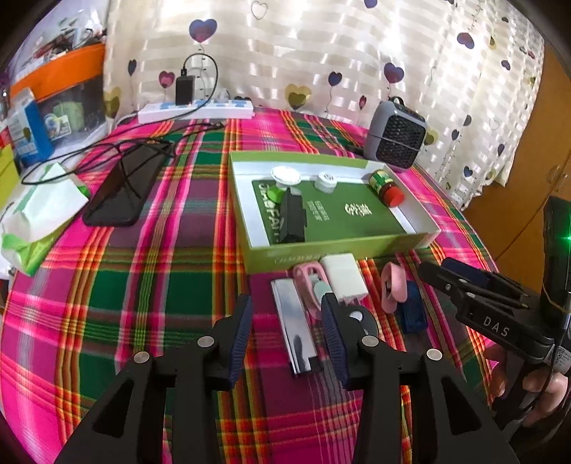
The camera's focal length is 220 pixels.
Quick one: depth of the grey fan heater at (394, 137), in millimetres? Its depth is about 328mm.
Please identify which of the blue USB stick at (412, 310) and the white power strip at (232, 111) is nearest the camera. It's the blue USB stick.
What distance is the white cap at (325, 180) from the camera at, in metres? 0.262m, roughly.
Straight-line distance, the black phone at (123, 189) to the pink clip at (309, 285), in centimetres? My estimate is 22.9cm.
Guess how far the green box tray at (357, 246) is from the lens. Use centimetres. Roughly 19.0cm.
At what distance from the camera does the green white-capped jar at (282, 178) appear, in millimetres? Somewhere near 220mm.
